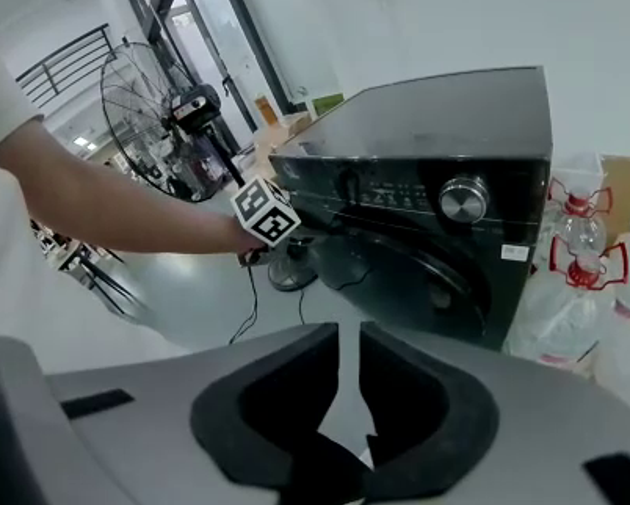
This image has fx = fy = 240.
Pixel x=354, y=215 closer than the door seen at x=430, y=265? Write 1 for yes and 0 for no. -> 0
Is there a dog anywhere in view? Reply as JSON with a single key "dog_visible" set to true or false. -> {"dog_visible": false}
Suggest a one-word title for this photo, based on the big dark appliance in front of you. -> Washer
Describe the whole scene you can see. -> You are facing a dark front-loading appliance with a silver knob, and your black gripper jaws are at the bottom of the view. On the left, a person's arm reaches in beside a cube with black-and-white markers, with a standing fan behind it. Clear plastic bottles with red handles stand to the right, against a pale wall.
